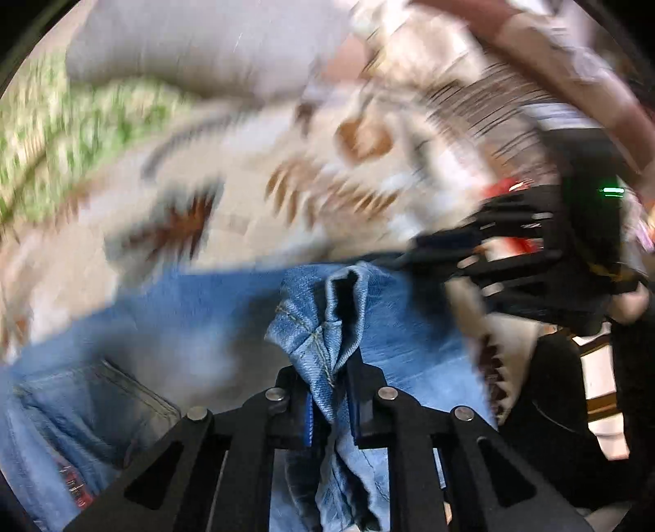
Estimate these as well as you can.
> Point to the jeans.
<229, 311>
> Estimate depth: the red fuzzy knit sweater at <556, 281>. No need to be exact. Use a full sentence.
I'd need a view that shows the red fuzzy knit sweater, and this one doesn't.
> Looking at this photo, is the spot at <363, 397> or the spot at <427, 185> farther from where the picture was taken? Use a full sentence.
Ranking the spot at <363, 397> and the spot at <427, 185> by depth, the farther comes out as the spot at <427, 185>.
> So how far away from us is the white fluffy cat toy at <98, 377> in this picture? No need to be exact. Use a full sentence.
This photo doesn't show any white fluffy cat toy.
